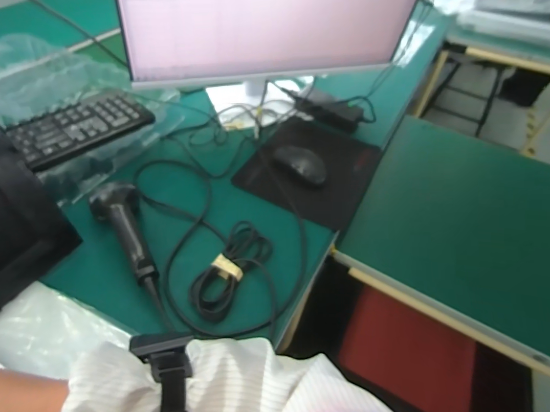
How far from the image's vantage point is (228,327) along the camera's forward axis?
1.338 feet

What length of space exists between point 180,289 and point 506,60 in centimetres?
128.4

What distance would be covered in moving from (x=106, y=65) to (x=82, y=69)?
52 mm

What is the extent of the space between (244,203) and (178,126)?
0.809 feet

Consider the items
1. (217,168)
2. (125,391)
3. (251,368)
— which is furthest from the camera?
(217,168)

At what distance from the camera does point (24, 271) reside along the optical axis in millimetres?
398

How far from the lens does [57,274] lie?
42.4cm

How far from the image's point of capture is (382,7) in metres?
0.640

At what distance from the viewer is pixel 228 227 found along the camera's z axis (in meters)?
0.508

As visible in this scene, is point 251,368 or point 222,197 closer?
point 251,368

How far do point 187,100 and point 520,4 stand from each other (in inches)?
61.40

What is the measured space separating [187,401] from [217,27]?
0.530 meters

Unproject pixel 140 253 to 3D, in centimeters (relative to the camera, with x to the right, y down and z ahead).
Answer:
(-17.3, 6.1, 41.9)

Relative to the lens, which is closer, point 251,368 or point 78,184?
point 251,368

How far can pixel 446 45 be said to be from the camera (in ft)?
4.016

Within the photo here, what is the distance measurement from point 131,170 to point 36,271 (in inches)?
8.79

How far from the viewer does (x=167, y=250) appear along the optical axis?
472 mm

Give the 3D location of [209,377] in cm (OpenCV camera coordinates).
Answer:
(-5.9, 15.2, 29.5)

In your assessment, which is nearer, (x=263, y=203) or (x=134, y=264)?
(x=134, y=264)

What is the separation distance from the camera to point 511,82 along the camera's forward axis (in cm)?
223.9

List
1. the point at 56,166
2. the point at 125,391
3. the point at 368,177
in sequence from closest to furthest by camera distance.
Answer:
the point at 125,391 < the point at 56,166 < the point at 368,177

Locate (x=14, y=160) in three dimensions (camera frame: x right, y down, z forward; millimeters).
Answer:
(-298, -52, 366)

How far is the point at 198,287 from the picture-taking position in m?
0.422
